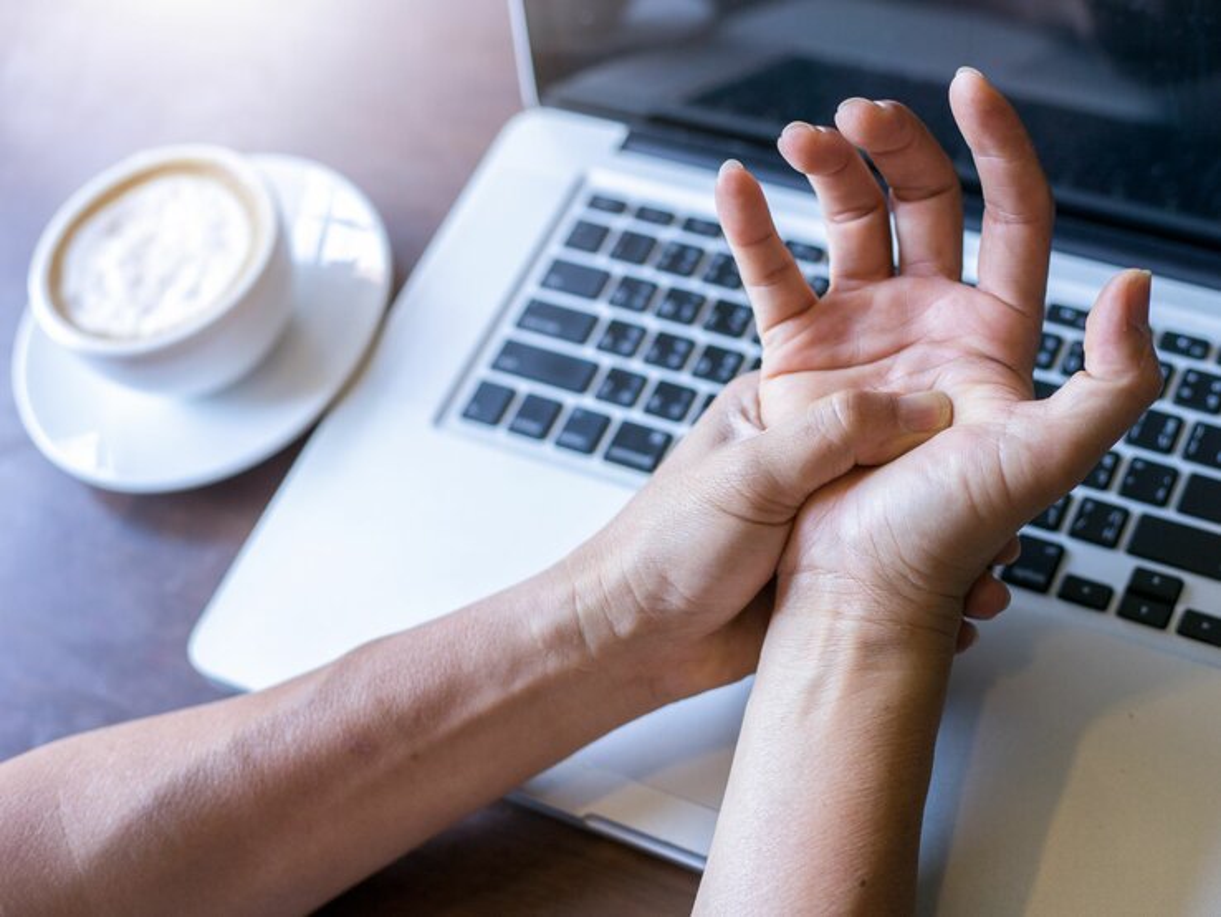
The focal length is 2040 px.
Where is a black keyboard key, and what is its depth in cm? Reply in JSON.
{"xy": [545, 366], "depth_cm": 73.9}
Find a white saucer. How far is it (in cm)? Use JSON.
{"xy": [245, 408], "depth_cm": 75.8}
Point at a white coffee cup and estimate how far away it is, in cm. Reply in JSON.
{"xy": [166, 272], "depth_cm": 74.4}
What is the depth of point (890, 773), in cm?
60.6
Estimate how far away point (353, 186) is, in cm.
81.0
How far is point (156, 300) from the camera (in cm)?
73.6
